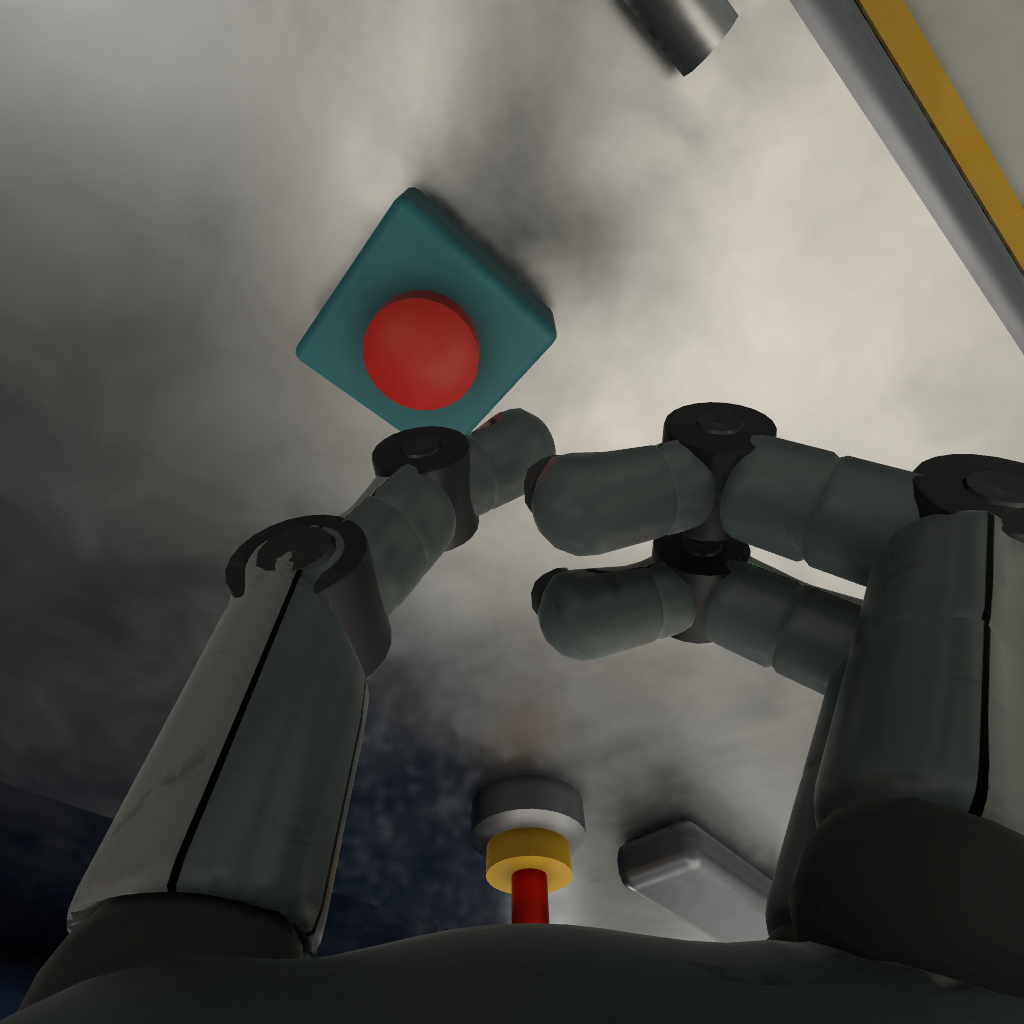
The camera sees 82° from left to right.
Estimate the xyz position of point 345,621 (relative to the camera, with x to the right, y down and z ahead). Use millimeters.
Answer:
(-23, 15, 83)

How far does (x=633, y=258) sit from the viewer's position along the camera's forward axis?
17.7cm

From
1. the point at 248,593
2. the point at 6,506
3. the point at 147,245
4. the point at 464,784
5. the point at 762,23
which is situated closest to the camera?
the point at 248,593

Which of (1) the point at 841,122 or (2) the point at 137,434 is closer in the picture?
(1) the point at 841,122

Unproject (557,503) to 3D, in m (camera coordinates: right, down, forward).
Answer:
(0.006, -0.001, 0.081)

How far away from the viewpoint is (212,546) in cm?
24.1

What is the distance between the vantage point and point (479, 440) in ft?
0.371

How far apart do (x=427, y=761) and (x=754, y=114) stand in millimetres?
323

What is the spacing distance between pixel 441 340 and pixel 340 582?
94mm

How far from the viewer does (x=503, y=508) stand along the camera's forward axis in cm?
23.1

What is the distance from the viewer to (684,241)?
0.175m

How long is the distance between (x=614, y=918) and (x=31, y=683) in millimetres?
426

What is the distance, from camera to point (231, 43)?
148mm

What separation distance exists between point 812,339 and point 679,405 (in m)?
0.046

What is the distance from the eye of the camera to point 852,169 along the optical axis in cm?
16.4

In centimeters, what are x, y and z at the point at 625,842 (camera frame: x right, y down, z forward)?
(7.4, 21.4, 38.0)

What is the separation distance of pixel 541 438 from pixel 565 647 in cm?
4.3

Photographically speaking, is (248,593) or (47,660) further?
(47,660)

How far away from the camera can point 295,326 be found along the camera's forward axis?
189 mm

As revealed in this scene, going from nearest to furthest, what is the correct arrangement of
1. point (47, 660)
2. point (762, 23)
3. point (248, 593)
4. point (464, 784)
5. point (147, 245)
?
point (248, 593), point (762, 23), point (147, 245), point (47, 660), point (464, 784)

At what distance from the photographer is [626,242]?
0.573ft

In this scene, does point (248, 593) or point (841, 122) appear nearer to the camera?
point (248, 593)

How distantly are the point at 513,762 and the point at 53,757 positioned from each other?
0.843ft
